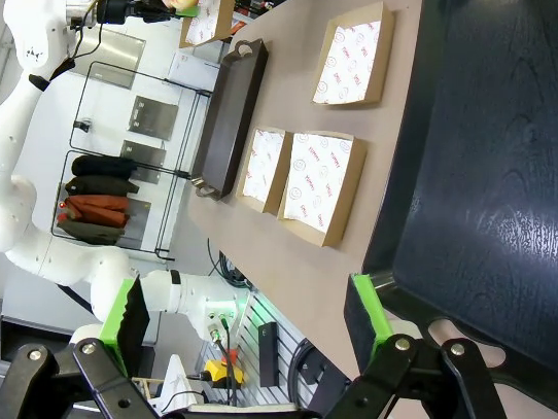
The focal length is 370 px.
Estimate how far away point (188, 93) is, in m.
4.20
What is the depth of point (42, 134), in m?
3.66
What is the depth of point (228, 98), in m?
1.00
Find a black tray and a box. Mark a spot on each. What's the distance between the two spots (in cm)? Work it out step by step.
Black tray: at (220, 146), depth ≈ 97.4 cm
Box: at (355, 50), depth ≈ 49.8 cm
Offset across the image ≈ 23.4 cm
Depth offset = 97.4 - 49.8 = 47.6 cm
Total distance = √(offset across the image² + depth offset²) = √(23.4² + 47.6²) = 53.0 cm
